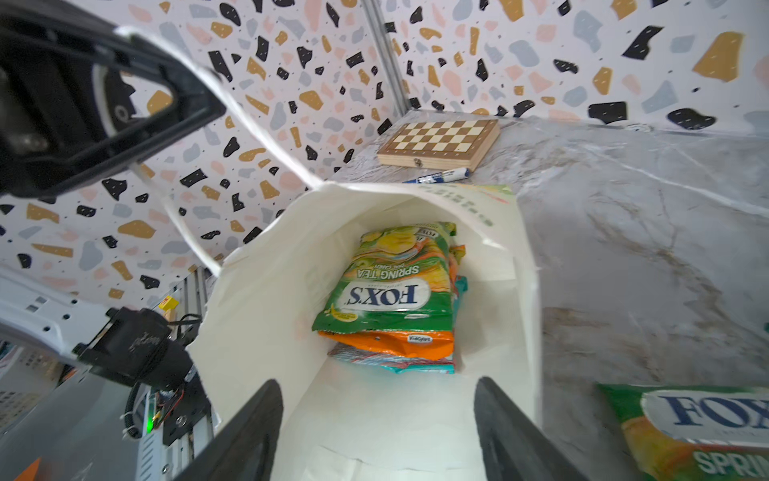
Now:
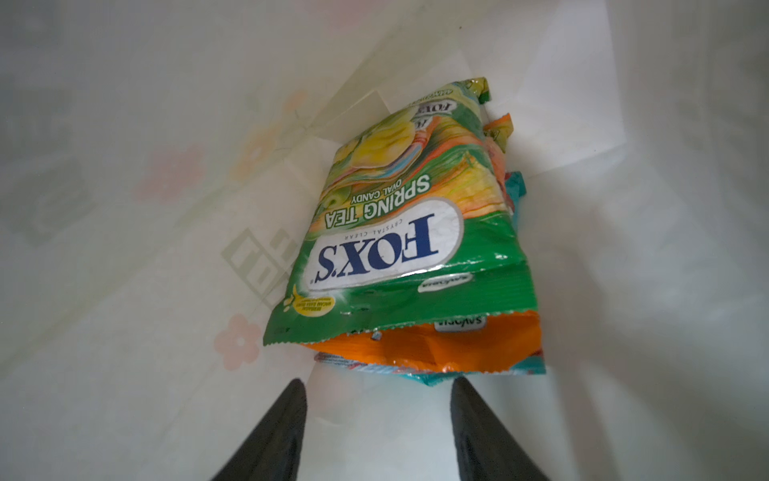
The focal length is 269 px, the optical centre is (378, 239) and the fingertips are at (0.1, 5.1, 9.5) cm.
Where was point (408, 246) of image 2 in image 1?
[402, 297]
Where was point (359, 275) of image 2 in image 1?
[374, 305]
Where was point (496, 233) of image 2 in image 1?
[443, 300]
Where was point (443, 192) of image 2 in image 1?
[424, 276]
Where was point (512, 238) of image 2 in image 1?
[450, 304]
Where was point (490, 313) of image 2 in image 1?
[433, 331]
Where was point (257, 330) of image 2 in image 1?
[308, 322]
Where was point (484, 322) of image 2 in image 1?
[431, 340]
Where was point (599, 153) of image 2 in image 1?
[504, 280]
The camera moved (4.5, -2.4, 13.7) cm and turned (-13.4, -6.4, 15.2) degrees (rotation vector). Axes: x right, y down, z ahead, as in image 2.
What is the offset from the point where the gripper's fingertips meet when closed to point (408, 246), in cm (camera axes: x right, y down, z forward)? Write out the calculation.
Same point in image 1: (402, 297)
Lens distortion: small
Without the rotation = (402, 297) rotated by (13.4, 6.4, -15.2) degrees = (438, 222)
Parallax in x = 438 - 408 = 30 px
Pixels from centre = 438 - 378 = 60 px
Depth = (focal length × move right - pixels from centre × move ahead) / parallax = (269 × 4.5 - 60 × 13.7) / 30 = (1210.5 - 822) / 30 = 388.5 / 30 = 12.9 cm
Right of the camera = (x - centre x) × depth / focal length = (408 - 378) × 12.9 / 269 = 1.4 cm
Down from the camera = (y - centre y) × depth / focal length = (246 - 239) × 12.9 / 269 = 0.3 cm
From the fingertips = (right, down, depth) - fingertips = (1.4, 0.3, 12.9) - (0.1, 5.1, 9.5) = (1.3, -4.8, 3.4) cm
Between the fingers? no
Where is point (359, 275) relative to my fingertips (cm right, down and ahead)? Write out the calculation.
Same point in image 1: (374, 305)
Lens distortion: small
Without the rotation = (374, 305) rotated by (13.4, 6.4, -15.2) degrees = (413, 237)
Parallax in x = 413 - 359 = 54 px
Pixels from centre = 413 - 378 = 35 px
Depth = (focal length × move right - pixels from centre × move ahead) / parallax = (269 × 4.5 - 35 × 13.7) / 54 = (1210.5 - 479.5) / 54 = 731 / 54 = 13.5 cm
Right of the camera = (x - centre x) × depth / focal length = (359 - 378) × 13.5 / 269 = -1.0 cm
Down from the camera = (y - centre y) × depth / focal length = (275 - 239) × 13.5 / 269 = 1.8 cm
From the fingertips = (right, down, depth) - fingertips = (-1.0, 1.8, 13.5) - (0.1, 5.1, 9.5) = (-1.1, -3.3, 4.0) cm
Between the fingers? no
